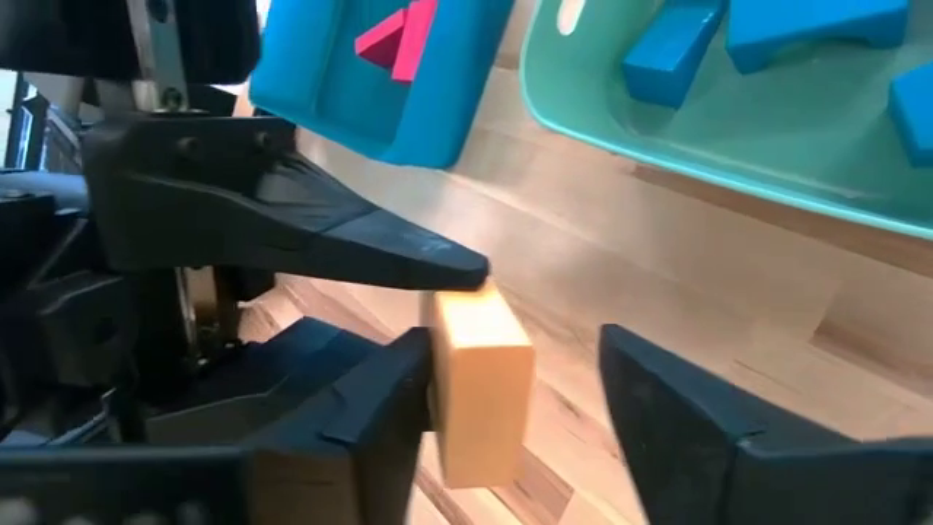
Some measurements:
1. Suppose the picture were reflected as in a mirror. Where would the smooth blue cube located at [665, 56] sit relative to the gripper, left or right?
left
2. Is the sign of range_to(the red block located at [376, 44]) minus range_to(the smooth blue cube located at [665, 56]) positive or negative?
positive
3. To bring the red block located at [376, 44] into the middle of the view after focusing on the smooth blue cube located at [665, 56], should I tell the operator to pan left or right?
left
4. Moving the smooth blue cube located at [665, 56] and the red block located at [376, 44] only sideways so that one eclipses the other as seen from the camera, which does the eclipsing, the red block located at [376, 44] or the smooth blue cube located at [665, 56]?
the smooth blue cube
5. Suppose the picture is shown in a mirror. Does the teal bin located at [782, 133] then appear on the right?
no
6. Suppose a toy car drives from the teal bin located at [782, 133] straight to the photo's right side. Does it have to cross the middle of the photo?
no
